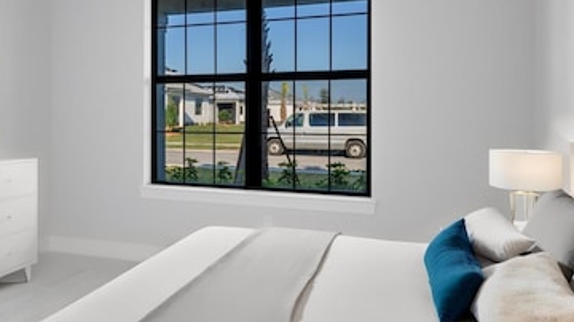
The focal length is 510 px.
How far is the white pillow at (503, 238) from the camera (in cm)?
182.8
